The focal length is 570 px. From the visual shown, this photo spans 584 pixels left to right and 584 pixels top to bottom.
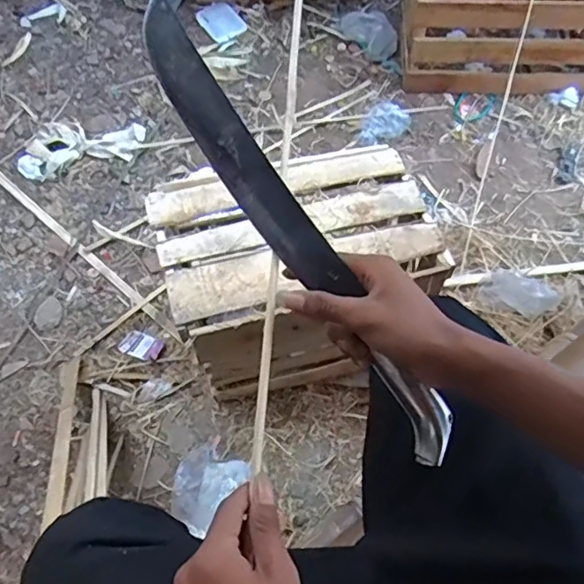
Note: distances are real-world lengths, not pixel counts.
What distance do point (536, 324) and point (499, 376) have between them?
1.06m

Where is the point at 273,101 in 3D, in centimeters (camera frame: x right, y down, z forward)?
(-6.0, -60.3, 179.6)

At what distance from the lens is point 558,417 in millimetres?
375

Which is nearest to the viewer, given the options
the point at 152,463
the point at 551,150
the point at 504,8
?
the point at 152,463

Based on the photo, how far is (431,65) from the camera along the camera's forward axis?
178.5 centimetres

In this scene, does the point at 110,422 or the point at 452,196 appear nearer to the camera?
the point at 110,422

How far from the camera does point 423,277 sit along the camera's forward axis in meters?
1.05

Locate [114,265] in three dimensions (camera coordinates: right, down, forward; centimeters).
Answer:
(-47.0, -7.1, 150.1)

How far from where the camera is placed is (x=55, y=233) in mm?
1536

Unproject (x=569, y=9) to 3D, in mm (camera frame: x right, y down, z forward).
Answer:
(795, -810, 1624)

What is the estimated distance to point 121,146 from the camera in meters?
1.67

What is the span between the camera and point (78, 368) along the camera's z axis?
1.36 meters

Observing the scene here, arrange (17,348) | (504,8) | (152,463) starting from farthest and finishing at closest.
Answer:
(504,8) > (17,348) > (152,463)

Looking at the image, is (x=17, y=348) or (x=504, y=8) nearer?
(x=17, y=348)

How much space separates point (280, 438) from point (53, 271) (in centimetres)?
73.9

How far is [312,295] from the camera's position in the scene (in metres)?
0.41

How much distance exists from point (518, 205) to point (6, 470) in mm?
1501

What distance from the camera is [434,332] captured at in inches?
15.56

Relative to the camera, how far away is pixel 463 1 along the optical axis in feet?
5.21

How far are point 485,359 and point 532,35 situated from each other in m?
1.68

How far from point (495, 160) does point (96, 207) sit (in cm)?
118.5

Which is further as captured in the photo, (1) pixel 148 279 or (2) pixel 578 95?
(2) pixel 578 95

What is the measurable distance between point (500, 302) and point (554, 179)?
56.8cm
